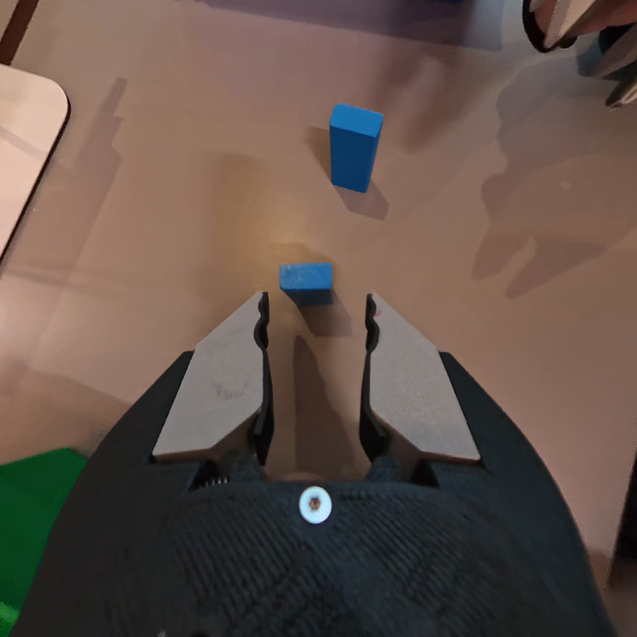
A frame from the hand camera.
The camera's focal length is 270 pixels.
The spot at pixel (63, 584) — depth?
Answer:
43 millimeters
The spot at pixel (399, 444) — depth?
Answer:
65 millimeters
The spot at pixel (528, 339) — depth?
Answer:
197 millimeters
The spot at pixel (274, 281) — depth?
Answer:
213 millimeters
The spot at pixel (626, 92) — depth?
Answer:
88 millimeters
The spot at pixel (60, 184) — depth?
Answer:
231 millimeters
